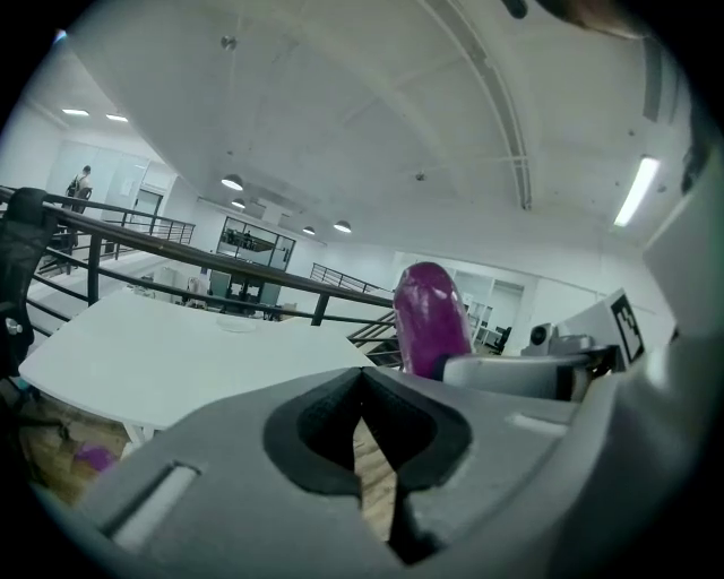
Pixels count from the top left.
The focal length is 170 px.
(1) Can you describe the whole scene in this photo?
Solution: A gripper with dark padded jaws is in the foreground of a bright, white-walled indoor space, with a shiny purple object beside it. Behind it are a white table and dark metal railings, and a person is visible far off on the left. Lamps and a long light are mounted on the high white ceiling.
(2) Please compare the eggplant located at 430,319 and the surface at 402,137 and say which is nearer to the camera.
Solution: eggplant located at 430,319
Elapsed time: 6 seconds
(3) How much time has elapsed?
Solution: 6 seconds have elapsed.
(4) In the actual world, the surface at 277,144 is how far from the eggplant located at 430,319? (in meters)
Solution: 4.82
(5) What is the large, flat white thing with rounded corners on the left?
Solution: It is a table.
